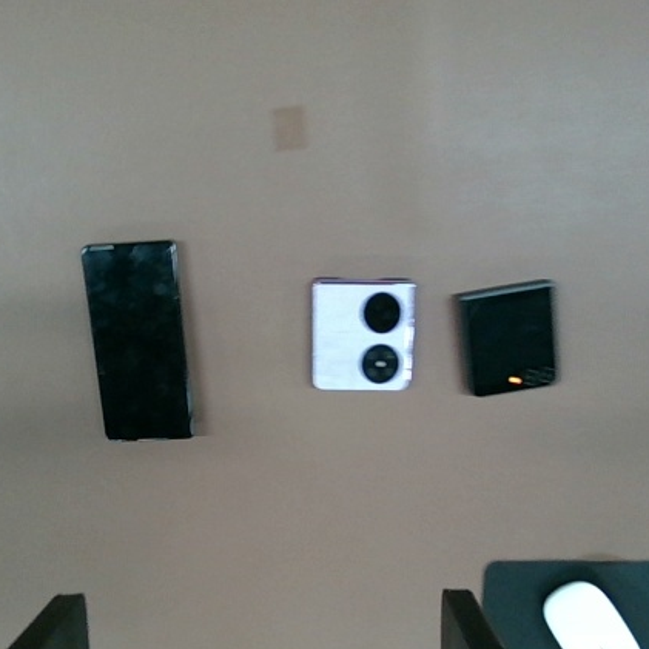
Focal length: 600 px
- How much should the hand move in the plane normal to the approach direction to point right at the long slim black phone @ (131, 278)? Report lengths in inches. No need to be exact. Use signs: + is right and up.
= [-5, 4]
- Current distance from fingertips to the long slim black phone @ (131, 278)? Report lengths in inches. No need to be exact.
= 13
